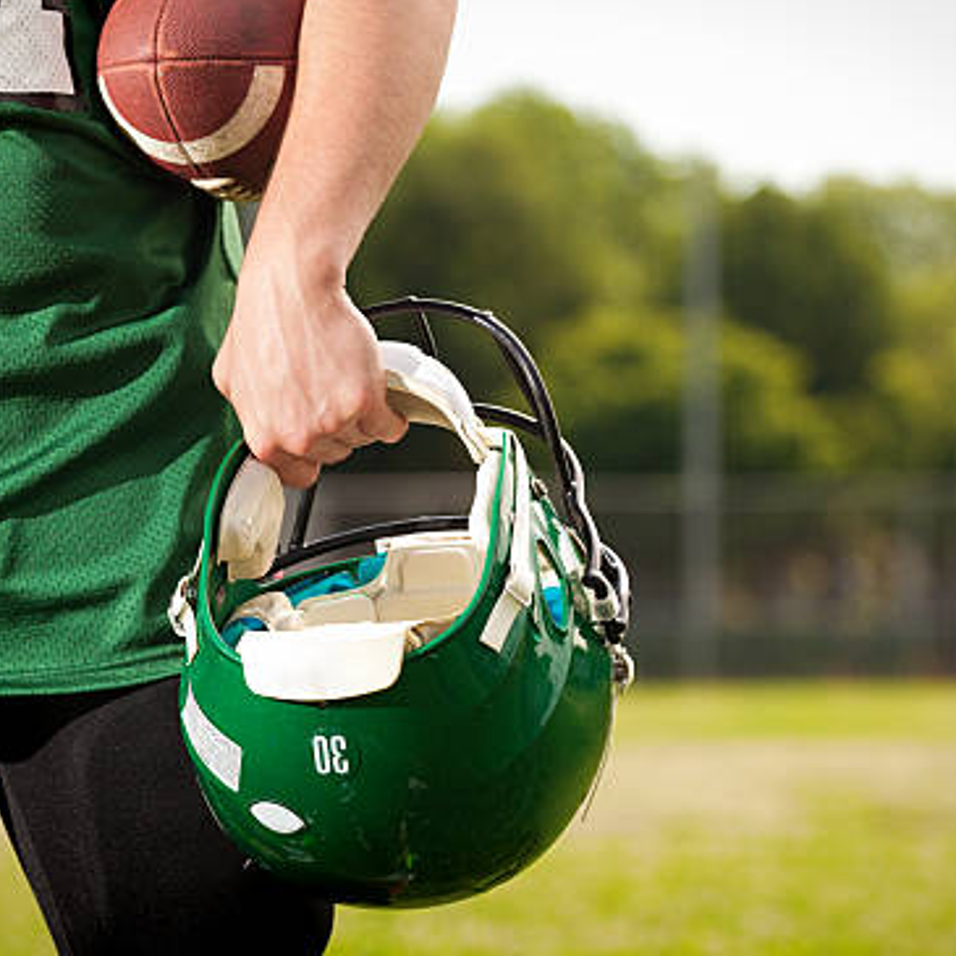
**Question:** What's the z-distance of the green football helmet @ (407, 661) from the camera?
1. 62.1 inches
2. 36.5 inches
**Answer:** 1.

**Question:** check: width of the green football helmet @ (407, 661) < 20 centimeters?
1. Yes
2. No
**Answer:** 2.

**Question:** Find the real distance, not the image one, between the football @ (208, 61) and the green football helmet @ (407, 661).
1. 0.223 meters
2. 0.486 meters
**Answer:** 2.

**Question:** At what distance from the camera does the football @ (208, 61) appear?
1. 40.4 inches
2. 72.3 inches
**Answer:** 2.

